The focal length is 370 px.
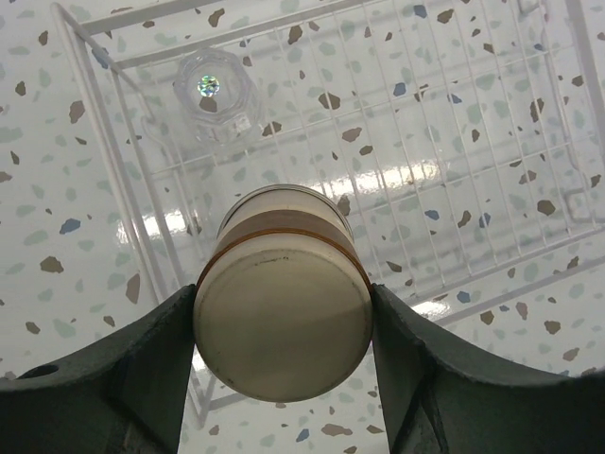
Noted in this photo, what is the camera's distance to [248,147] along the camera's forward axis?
0.34 m

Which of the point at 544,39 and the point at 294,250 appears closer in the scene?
the point at 294,250

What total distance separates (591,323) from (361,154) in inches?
12.27

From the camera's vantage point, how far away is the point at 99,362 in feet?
0.25

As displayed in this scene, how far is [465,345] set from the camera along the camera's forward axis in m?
0.09

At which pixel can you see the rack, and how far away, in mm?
[455, 142], 369 mm

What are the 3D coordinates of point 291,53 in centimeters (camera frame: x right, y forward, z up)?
(-1.6, 34.7, 16.7)

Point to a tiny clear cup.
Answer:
(216, 93)

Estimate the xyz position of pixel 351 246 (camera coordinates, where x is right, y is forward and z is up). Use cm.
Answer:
(1.6, 14.3, -0.6)

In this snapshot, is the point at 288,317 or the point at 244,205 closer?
the point at 288,317

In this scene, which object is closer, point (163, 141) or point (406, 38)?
point (163, 141)

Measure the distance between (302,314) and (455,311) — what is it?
0.30 m

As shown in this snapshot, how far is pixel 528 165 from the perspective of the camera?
380mm

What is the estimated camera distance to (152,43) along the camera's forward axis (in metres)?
0.33

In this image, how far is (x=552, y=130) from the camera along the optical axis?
1.253ft

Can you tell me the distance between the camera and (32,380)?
0.06 m

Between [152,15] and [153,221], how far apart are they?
6.71 inches

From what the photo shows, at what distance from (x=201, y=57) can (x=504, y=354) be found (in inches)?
15.50

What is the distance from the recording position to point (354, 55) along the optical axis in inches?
13.93
